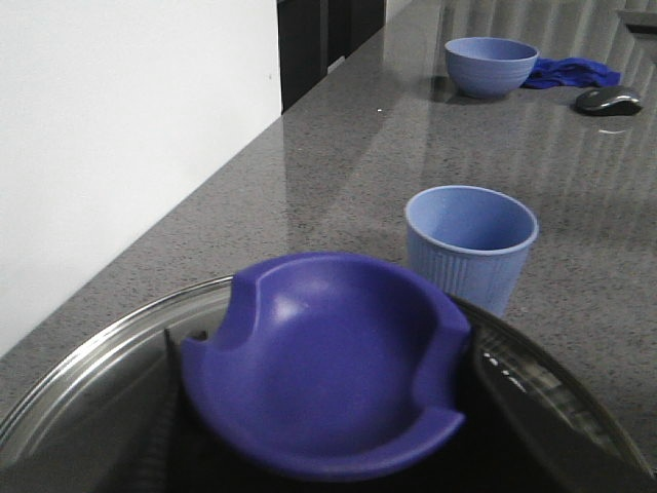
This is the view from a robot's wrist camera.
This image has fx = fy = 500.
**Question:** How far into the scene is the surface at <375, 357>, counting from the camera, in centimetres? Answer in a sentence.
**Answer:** In camera coordinates, the surface at <375, 357> has a depth of 11.2 centimeters.

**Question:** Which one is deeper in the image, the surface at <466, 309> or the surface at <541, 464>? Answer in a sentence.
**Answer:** Measured from the camera, the farther of the surface at <541, 464> and the surface at <466, 309> is the surface at <466, 309>.

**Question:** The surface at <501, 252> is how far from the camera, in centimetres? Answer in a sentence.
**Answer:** From the viewpoint of this photo, the surface at <501, 252> is 29.0 centimeters away.

